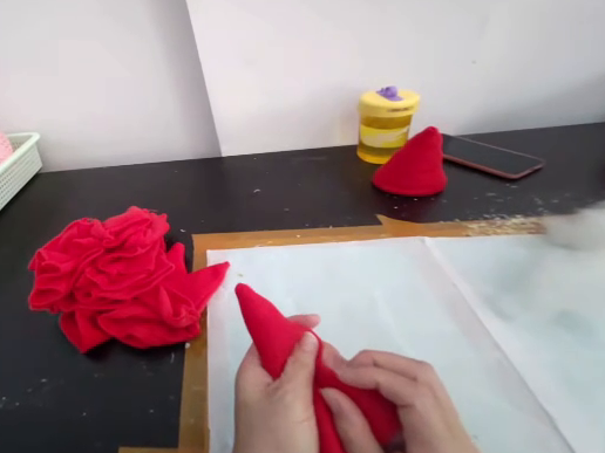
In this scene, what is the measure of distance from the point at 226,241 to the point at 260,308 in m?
0.225

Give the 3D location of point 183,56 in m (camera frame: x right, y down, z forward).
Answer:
(-0.176, -0.356, 0.510)

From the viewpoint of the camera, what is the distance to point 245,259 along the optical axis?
0.491 m

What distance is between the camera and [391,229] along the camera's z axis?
1.802 ft

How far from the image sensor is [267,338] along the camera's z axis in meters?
0.301

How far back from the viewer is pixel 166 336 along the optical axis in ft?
1.254

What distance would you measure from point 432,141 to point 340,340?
0.333 metres

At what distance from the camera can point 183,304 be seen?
38.8cm

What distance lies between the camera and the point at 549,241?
1.647 ft

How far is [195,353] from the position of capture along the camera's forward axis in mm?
396

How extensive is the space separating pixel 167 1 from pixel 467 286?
0.607 meters

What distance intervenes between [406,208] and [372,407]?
367 millimetres

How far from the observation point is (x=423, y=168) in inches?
22.29

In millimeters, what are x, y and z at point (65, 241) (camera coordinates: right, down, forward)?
(-258, 32, 372)

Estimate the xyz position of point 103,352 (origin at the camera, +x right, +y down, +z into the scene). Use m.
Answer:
(-0.206, 0.178, 0.391)

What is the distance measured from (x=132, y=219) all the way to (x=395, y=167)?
1.257ft

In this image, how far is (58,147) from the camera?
0.644 metres
